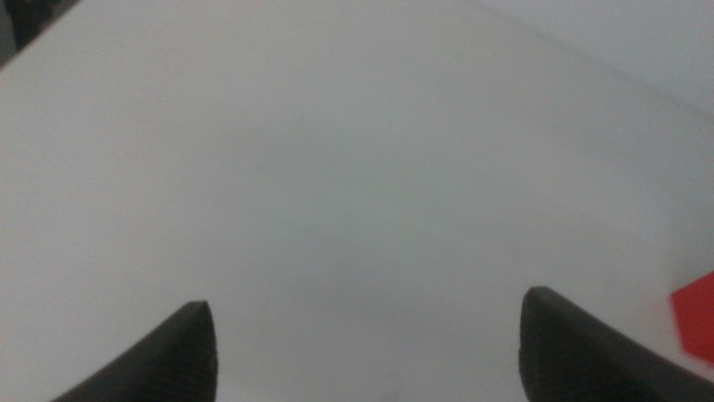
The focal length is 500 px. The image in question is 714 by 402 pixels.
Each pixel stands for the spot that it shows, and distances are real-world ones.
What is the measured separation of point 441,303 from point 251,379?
127 millimetres

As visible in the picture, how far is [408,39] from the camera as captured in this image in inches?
19.26

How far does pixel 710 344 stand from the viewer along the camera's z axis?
35.3 centimetres

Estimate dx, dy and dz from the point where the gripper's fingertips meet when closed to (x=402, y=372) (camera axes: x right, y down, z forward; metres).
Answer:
(0.021, 0.063, 0.160)

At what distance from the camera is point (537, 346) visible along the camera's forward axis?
0.355 ft

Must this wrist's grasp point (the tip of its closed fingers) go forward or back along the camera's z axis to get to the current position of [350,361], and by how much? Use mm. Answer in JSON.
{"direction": "forward", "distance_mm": 153}

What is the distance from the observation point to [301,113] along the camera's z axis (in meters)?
0.37

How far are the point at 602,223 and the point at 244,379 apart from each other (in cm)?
31.8

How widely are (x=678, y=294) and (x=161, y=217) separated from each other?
0.37m

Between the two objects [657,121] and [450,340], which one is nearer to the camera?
[450,340]

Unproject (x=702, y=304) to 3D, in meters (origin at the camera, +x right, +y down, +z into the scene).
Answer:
(0.247, 0.074, 0.362)

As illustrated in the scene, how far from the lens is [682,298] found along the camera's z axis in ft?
1.25

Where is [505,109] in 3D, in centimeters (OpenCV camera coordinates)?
(14.0, -8.5, 47.5)

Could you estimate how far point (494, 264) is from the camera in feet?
1.16

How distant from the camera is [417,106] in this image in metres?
0.43

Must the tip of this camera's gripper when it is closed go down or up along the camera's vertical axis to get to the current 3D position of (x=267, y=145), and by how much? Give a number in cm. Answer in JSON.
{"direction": "up", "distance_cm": 6.9}

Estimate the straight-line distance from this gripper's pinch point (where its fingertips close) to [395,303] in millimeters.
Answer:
188

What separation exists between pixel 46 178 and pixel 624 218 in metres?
0.43

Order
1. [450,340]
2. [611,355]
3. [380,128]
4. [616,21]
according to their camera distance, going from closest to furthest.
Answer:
[611,355], [450,340], [380,128], [616,21]

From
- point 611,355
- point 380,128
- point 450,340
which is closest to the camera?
point 611,355

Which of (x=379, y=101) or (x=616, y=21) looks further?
(x=616, y=21)

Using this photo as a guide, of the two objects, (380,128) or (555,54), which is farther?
(555,54)

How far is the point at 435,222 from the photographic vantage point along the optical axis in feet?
1.17

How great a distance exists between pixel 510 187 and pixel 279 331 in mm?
231

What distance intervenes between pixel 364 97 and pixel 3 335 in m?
0.29

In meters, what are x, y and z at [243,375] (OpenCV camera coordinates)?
(-0.056, 0.086, 0.249)

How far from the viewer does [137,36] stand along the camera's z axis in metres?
0.36
